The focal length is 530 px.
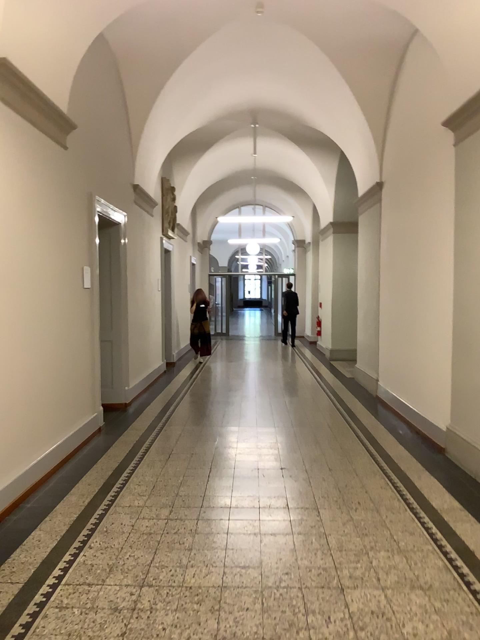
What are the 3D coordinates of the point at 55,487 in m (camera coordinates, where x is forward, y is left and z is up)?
(3.96, 1.38, -1.26)

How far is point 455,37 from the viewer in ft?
15.0

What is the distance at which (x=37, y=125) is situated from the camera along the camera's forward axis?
4.09 m

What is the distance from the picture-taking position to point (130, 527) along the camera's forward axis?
3340 millimetres

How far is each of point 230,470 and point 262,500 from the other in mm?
672

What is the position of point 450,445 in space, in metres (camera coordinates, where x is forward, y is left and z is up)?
(4.77, -1.87, -1.13)

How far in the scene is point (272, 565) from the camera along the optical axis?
2891 mm

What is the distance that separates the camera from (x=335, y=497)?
384 cm

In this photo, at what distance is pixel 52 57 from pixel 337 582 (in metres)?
4.41

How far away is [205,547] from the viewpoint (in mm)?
3086

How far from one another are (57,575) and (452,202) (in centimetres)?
409

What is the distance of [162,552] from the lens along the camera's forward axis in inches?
119

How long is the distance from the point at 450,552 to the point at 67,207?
407cm

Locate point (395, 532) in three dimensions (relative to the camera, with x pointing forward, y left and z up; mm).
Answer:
(3277, -944, -1314)

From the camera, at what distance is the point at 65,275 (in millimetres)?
4793

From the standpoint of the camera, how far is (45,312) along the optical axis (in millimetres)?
4289
